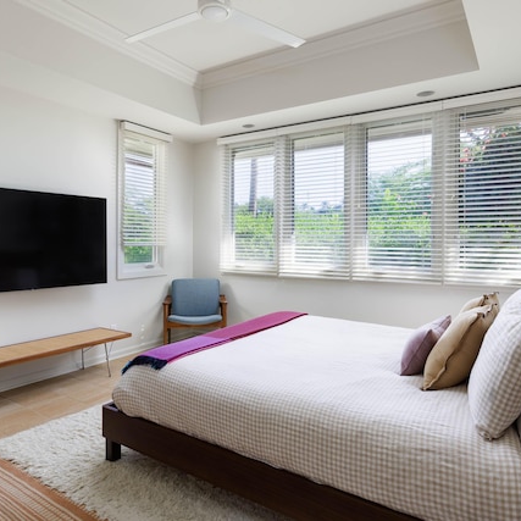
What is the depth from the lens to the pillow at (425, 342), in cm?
204.3
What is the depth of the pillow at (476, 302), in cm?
224.2
